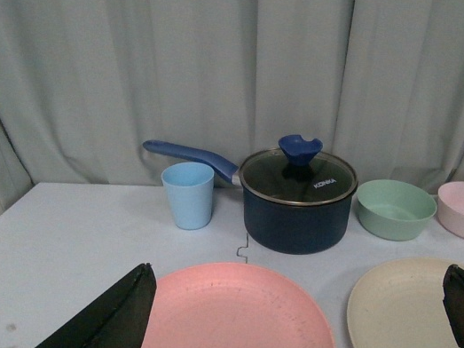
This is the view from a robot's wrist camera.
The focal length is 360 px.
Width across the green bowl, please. roughly 0.117 m
